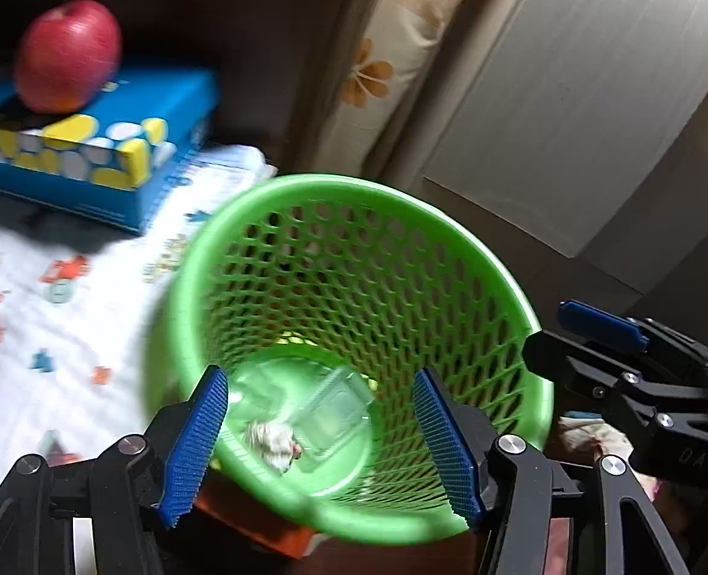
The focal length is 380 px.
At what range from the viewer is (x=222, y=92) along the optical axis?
30.7 cm

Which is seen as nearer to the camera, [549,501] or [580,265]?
[549,501]

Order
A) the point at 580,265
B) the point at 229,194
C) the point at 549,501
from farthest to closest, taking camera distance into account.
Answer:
the point at 580,265 → the point at 229,194 → the point at 549,501

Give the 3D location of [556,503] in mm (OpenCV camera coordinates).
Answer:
(49, 50, 68)

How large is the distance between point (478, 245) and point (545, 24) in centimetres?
36.8

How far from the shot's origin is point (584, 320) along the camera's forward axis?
0.628ft

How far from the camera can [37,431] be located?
0.15 meters

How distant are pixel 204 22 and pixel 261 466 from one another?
0.35 m

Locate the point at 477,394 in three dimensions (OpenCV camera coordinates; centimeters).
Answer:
(10.9, 9.3, 30.6)

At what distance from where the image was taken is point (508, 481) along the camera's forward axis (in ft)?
0.23

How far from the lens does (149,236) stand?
0.26m

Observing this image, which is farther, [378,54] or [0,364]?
[378,54]

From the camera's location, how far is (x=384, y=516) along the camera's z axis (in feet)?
0.51

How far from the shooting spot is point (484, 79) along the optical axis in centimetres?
46.3

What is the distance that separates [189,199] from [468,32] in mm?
540

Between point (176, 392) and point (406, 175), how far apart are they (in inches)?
23.59

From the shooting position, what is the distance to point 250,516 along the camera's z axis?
1.278 ft

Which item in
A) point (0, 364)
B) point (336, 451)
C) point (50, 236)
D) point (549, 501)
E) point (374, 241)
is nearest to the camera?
point (549, 501)

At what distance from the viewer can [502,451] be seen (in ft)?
0.25

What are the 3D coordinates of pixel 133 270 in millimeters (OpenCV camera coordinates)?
(-156, -12, 234)

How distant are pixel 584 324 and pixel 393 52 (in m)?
0.52

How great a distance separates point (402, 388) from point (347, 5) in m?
0.39

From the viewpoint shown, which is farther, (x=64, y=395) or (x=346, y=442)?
(x=346, y=442)
